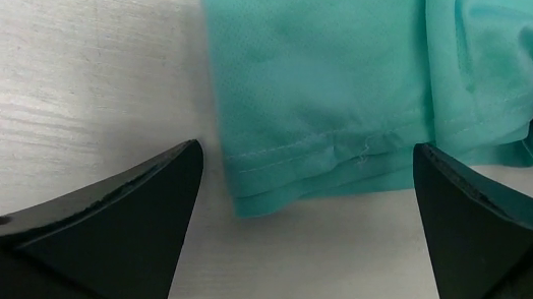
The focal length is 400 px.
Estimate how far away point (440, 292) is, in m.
0.117
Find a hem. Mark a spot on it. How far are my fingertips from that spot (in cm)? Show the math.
Where the fingertips would meet: pixel (306, 149), depth ≈ 14.9 cm
Hem: pixel (292, 172), depth ≈ 16.2 cm
Ahead = object depth - fingertip depth = 16.2 - 14.9 = 1.3 cm
Right of the fingertips ≈ -0.6 cm
Down from the fingertips ≈ 1.1 cm
Distance = √(ahead² + right² + down²) = √(1.3² + (-0.6)² + 1.1²) = 1.8 cm
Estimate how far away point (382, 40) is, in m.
0.161
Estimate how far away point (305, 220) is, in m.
0.175
